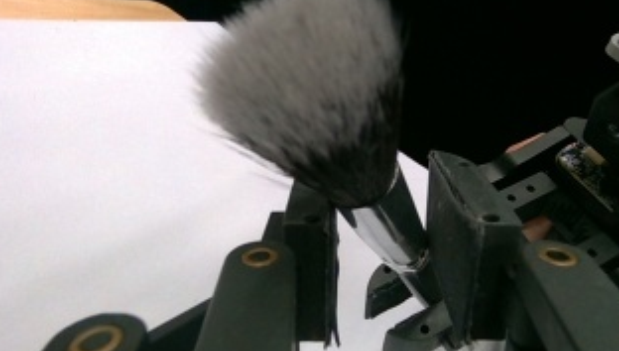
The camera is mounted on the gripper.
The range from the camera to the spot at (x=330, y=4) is 6.7 cm.
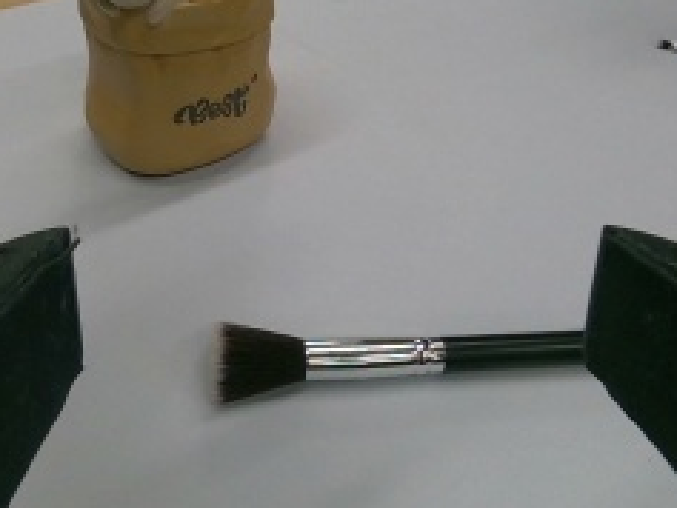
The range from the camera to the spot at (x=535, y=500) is 19.1 cm.
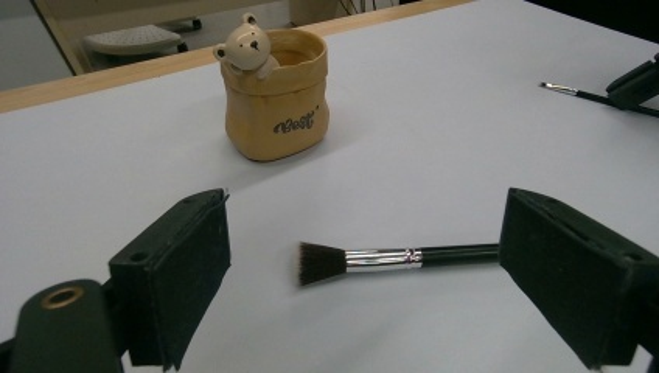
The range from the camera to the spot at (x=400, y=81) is 37.1 cm.
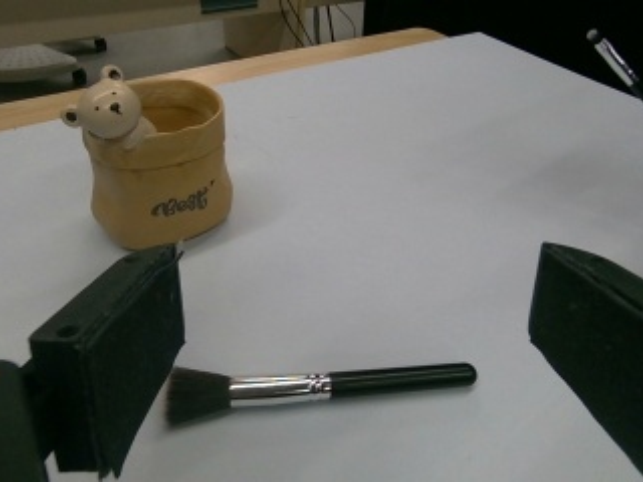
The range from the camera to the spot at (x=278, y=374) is 21.3 cm.
